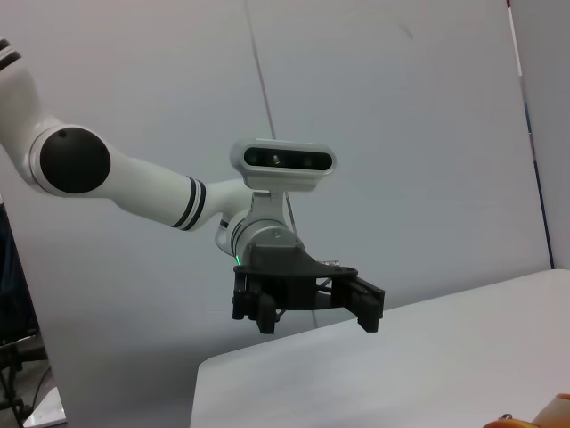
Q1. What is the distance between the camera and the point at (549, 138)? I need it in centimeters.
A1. 91.4 centimeters

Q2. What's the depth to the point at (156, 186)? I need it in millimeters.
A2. 563 millimeters

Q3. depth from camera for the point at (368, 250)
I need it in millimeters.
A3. 938 millimeters

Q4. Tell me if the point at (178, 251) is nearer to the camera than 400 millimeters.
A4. No

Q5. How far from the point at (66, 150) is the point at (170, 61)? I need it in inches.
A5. 16.1 inches

